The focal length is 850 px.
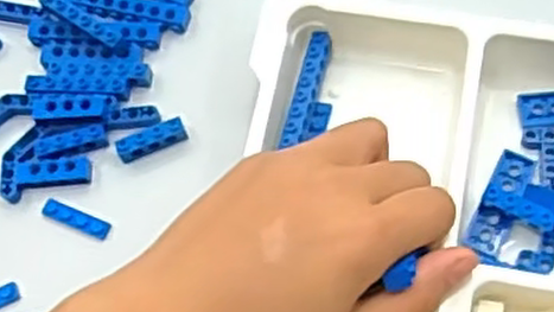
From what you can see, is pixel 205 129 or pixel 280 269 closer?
pixel 280 269

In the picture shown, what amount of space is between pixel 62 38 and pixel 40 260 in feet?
0.348

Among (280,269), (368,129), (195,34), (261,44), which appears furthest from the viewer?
(195,34)

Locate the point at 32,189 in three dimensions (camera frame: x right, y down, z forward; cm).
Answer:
(-10.9, 1.5, 38.6)

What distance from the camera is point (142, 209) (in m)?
0.382

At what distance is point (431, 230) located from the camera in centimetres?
31.2

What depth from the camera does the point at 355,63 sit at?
1.293ft

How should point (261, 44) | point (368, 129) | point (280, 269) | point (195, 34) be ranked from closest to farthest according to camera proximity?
point (280, 269) → point (368, 129) → point (261, 44) → point (195, 34)

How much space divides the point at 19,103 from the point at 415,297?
0.679 feet

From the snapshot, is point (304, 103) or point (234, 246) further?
point (304, 103)

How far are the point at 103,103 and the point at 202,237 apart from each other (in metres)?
0.119

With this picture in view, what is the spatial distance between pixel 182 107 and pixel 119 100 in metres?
0.029

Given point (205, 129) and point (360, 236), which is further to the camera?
point (205, 129)

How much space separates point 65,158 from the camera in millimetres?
388

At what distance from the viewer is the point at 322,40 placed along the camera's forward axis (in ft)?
1.268

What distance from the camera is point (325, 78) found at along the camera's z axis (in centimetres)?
39.2

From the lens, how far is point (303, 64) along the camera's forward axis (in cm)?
38.2

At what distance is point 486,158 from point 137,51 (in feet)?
0.559

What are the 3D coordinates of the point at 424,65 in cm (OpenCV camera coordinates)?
(6.8, -4.2, 39.2)

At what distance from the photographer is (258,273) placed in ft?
0.961

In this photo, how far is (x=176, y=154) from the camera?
1.275 ft

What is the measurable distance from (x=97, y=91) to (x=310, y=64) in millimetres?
99

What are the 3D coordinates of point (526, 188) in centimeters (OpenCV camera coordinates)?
(10.7, 1.4, 36.0)
